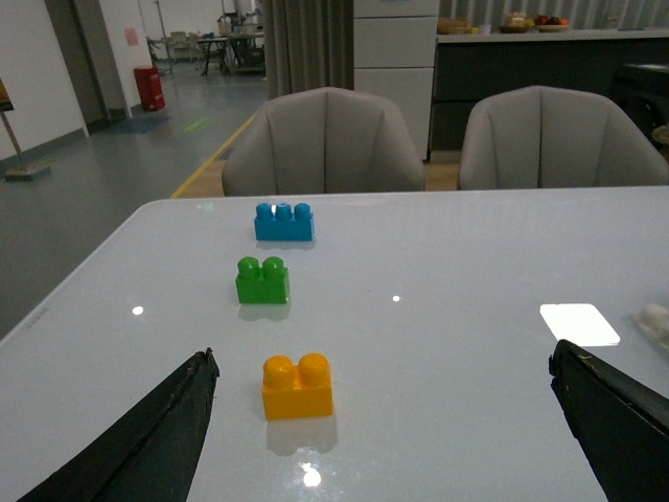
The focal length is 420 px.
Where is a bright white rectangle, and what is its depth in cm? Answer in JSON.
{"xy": [579, 324], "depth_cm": 49.2}
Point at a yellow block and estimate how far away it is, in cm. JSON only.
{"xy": [298, 386], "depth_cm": 37.4}
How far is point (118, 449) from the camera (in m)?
0.07
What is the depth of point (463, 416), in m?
0.39
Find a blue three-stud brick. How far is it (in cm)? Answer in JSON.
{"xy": [282, 221], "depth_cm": 69.3}
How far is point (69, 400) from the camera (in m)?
0.42
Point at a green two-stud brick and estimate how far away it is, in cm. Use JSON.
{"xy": [262, 282], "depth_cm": 53.4}
